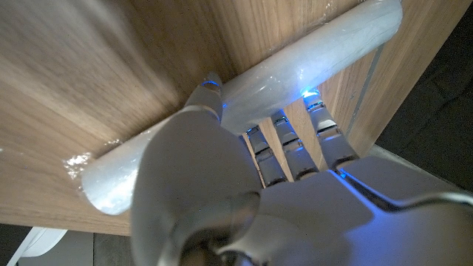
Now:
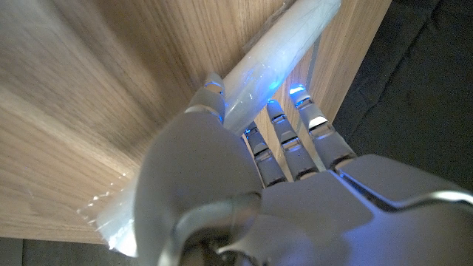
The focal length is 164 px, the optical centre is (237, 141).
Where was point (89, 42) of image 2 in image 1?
[149, 58]
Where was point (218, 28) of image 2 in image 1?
[274, 26]
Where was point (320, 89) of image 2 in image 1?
[382, 82]
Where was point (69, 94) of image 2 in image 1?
[131, 109]
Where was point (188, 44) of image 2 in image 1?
[241, 48]
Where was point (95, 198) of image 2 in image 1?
hidden
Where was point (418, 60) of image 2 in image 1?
out of view
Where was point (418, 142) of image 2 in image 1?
out of view
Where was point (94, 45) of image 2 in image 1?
[153, 60]
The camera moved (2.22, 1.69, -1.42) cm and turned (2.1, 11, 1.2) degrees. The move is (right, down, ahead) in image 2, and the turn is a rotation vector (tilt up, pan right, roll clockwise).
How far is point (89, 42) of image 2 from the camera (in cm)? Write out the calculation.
Same point in image 1: (149, 58)
Lens distortion: small, but non-square pixels can throw off triangulation
Estimated depth ≈ 11.6 cm
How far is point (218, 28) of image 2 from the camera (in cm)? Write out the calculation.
Same point in image 1: (274, 26)
Lens distortion: small, but non-square pixels can throw off triangulation
Estimated depth ≈ 16.7 cm
